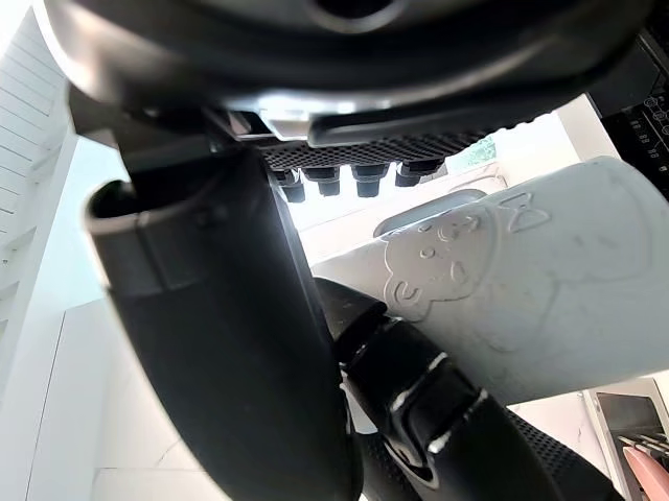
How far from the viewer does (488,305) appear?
0.309ft

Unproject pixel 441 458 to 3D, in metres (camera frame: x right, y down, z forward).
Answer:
(0.023, 0.047, 0.073)

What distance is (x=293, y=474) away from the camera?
0.066 meters

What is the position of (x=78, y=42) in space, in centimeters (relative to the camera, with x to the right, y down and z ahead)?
(-3.6, -3.0, 4.3)

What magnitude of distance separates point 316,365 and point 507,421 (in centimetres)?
5.0

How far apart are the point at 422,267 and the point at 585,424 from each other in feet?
3.120

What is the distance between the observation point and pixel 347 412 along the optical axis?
81 mm

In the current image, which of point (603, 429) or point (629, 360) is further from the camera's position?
point (603, 429)

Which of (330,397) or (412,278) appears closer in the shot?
(330,397)

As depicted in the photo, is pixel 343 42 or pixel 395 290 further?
pixel 395 290

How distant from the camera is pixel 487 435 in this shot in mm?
73

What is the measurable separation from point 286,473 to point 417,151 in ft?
0.257

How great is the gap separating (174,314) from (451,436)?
6.6 cm

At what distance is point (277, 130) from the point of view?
62 millimetres

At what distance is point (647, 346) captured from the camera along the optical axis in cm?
8.7

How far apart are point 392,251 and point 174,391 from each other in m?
0.068

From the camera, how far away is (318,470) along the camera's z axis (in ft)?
0.222

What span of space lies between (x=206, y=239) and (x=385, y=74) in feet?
0.124

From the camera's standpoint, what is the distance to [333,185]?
0.116 m

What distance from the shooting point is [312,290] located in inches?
2.81

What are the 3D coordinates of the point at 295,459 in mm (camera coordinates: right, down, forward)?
(-9, 42, 65)

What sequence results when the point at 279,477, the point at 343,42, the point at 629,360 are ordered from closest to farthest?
the point at 343,42 → the point at 279,477 → the point at 629,360

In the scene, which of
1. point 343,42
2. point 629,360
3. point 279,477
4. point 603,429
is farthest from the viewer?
point 603,429
